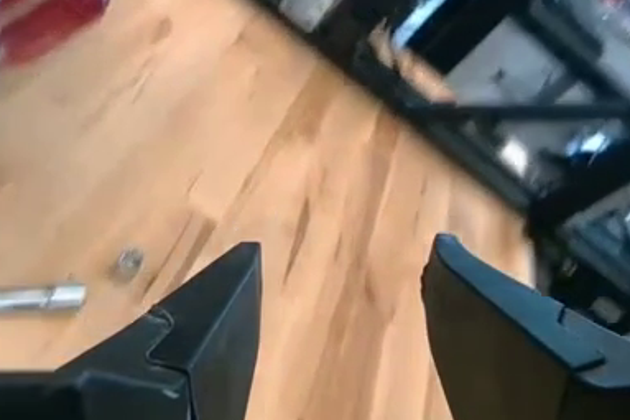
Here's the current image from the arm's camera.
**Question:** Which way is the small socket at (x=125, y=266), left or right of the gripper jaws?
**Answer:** Pretty sure it's left.

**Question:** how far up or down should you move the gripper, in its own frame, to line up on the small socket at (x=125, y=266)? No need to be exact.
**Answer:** The gripper should go 12 cm down.

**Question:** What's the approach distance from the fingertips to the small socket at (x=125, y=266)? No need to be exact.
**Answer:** Looks like 22 cm.

